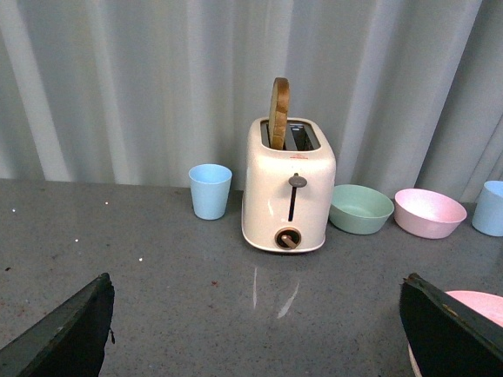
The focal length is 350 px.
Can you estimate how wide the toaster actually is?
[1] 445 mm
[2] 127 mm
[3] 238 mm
2
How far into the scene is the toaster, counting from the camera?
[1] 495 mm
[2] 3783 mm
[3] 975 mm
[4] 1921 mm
1
